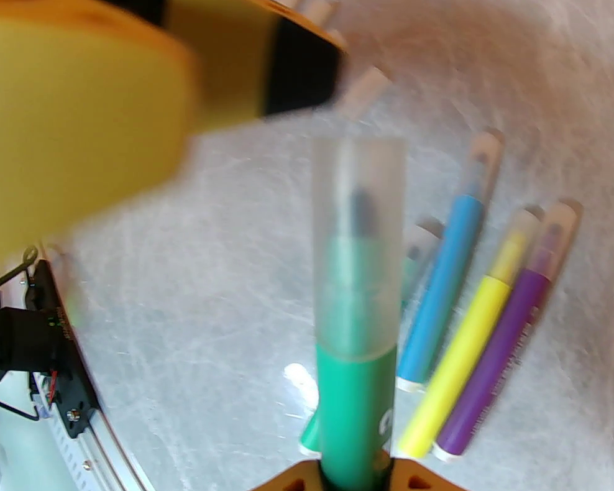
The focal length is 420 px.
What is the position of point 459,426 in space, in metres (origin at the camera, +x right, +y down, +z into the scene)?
(0.069, 0.083, 0.169)

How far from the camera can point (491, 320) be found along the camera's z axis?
0.581 ft

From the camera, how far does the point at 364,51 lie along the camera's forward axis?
0.847 feet

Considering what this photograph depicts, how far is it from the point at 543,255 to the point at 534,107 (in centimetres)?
8.5

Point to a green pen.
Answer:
[356, 398]

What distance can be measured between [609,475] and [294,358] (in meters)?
0.185

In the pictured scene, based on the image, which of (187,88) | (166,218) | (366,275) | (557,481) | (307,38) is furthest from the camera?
(166,218)

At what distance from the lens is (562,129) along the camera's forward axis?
0.186m

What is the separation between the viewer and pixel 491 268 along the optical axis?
189 millimetres

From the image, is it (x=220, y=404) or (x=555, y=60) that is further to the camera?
(x=220, y=404)

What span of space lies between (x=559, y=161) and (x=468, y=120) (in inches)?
2.20

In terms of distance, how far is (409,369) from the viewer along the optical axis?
0.614 feet

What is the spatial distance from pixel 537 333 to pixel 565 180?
0.080 metres

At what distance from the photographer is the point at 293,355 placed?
231 mm

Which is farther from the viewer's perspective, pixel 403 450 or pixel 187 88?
pixel 403 450

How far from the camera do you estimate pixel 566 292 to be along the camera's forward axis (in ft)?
0.557

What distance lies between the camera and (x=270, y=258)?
252mm

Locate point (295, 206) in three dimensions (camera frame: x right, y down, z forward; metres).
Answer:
(-0.007, -0.023, 0.253)
